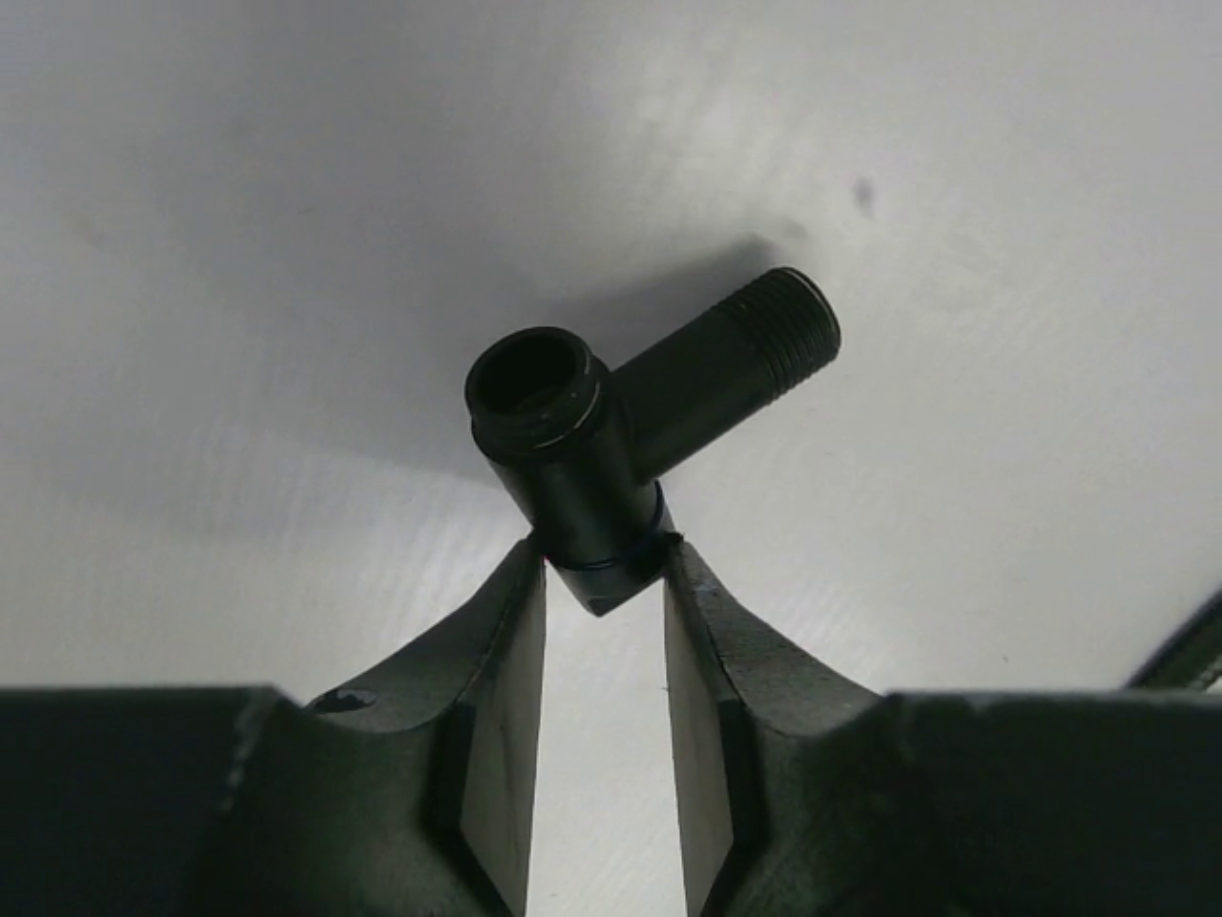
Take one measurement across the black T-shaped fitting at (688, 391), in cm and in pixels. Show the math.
Real size ~ 6.3 cm
Opposite edges: (516, 500), (827, 305)
Apparent size = sqrt((827 - 516)**2 + (500 - 305)**2) = 367 px
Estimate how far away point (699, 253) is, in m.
0.14
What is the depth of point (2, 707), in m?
0.04
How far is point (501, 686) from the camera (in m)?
0.08
